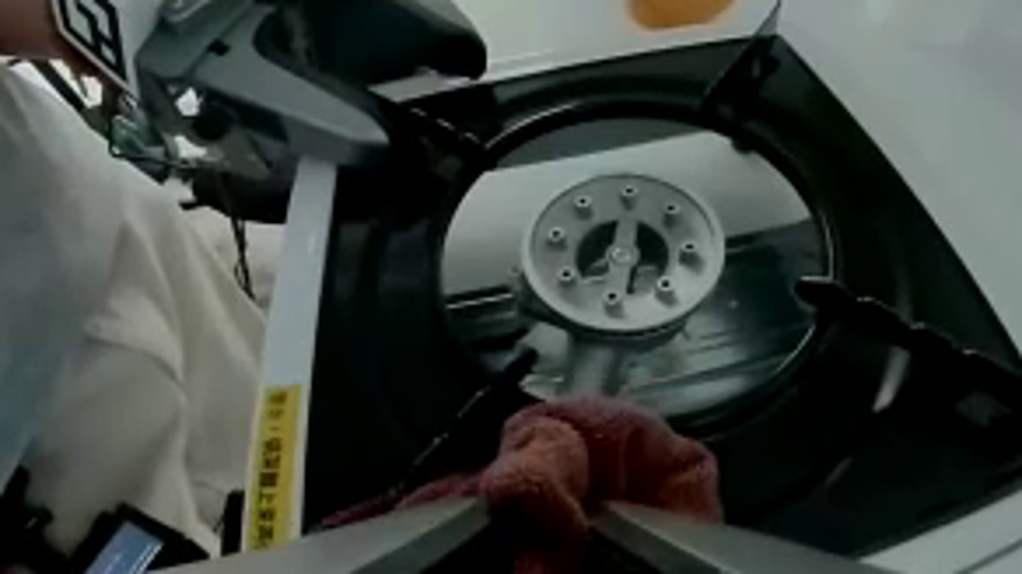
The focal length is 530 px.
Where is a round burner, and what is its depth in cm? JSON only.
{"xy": [631, 257], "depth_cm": 18.3}
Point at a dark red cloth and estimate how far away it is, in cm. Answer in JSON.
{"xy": [551, 502], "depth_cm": 9.6}
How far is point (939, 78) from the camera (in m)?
0.342
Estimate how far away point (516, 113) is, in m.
0.227
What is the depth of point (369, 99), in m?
0.205
